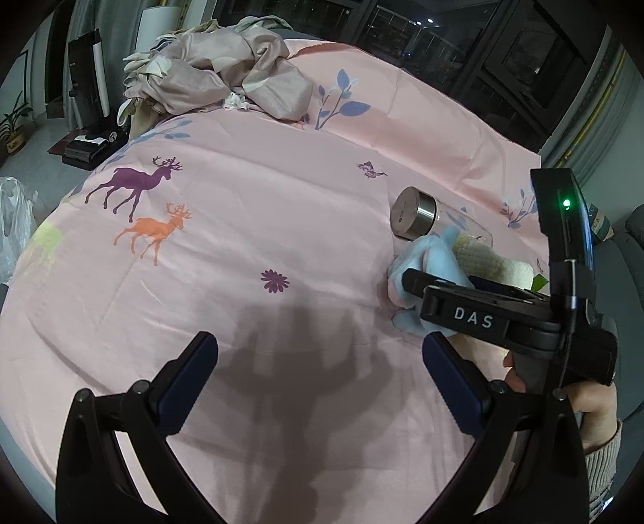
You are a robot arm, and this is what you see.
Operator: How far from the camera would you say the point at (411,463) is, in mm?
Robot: 138
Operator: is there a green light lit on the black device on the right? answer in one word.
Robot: yes
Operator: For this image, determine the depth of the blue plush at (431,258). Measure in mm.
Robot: 180
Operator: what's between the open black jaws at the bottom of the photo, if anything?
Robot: the jaws aren't holding anything, there's just the pink sheet beyond them.
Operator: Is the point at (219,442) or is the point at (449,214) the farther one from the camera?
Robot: point at (449,214)
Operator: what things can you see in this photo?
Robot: a pink patterned sheet, a crumpled beige cloth, a clear container with a metallic lid, a light blue plush, a plastic bag, a potted plant and a handheld gripper device.
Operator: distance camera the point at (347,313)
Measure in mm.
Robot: 211
